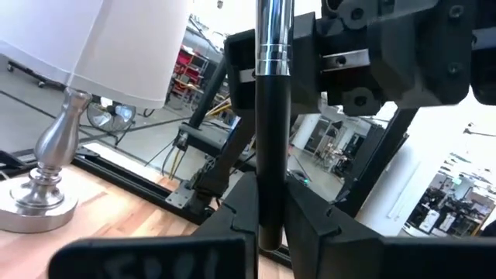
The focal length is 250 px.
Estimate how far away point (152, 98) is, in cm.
39.5
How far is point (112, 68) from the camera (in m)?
0.328
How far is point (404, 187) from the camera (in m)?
3.607
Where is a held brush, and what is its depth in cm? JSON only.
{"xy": [270, 139], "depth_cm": 9.2}
